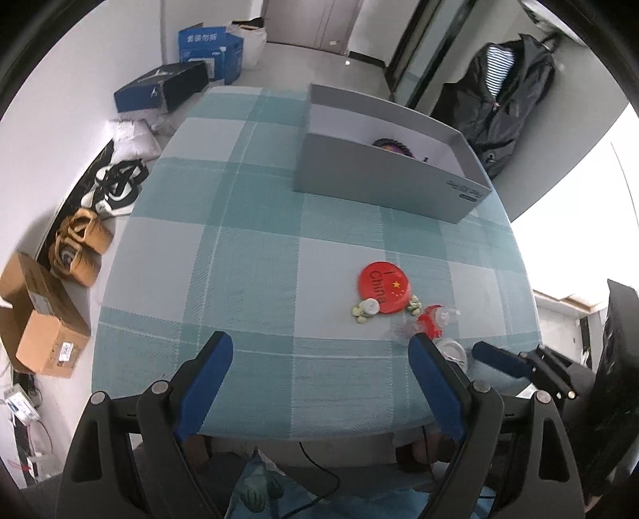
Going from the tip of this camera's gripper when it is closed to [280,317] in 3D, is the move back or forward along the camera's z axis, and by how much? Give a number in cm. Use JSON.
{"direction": "forward", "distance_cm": 2.6}

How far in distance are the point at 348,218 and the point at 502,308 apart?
7.49 inches

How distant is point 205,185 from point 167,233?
5.5 cm

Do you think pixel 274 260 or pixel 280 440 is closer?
pixel 280 440

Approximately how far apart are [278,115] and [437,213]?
21.0 cm

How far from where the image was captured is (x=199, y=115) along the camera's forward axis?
0.219 meters

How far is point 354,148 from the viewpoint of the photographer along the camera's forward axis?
0.158 meters

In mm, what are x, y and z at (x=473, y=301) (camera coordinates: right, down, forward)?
(147, 28, 202)

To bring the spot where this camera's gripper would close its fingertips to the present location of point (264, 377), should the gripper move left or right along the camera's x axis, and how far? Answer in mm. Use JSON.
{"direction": "left", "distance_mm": 33}

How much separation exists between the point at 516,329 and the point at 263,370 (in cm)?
25.9

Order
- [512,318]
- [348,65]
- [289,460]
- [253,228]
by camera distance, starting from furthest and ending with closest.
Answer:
[348,65]
[289,460]
[512,318]
[253,228]

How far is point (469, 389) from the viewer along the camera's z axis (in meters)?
0.066

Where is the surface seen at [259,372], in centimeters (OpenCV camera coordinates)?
(-3.7, 6.2, 13.9)

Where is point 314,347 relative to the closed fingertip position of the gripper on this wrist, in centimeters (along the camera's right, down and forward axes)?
(-0.3, 1.4, 2.4)

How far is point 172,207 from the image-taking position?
0.549ft

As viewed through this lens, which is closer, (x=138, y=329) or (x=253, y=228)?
(x=138, y=329)

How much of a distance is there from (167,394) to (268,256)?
0.400 ft

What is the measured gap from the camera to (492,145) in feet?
1.264

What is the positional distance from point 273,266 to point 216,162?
0.384 feet

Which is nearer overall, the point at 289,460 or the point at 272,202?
the point at 272,202

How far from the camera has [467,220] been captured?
0.808ft

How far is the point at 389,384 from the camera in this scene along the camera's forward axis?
155 mm

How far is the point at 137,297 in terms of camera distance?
13.4 centimetres

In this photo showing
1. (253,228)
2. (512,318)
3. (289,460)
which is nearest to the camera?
(253,228)

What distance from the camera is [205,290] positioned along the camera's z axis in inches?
5.93

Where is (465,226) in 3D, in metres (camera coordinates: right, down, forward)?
(0.167, -0.052, 0.241)

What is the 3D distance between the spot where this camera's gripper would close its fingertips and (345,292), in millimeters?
53
